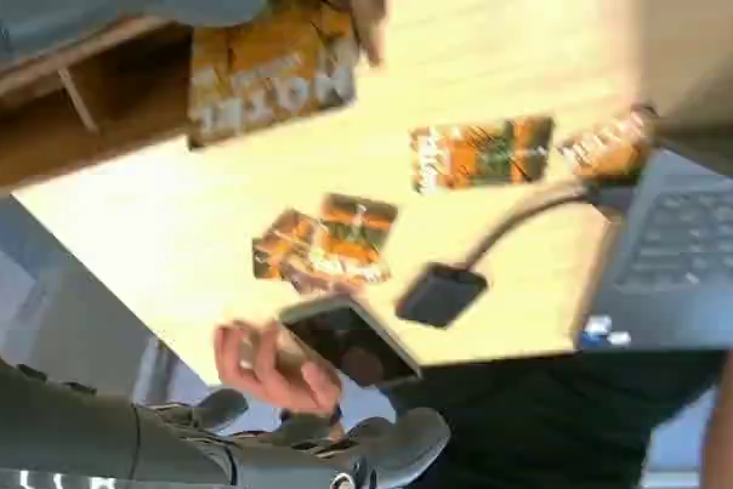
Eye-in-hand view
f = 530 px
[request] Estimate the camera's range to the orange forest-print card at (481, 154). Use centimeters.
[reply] around 40.4 centimeters
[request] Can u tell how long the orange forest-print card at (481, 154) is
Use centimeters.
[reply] around 10.1 centimeters
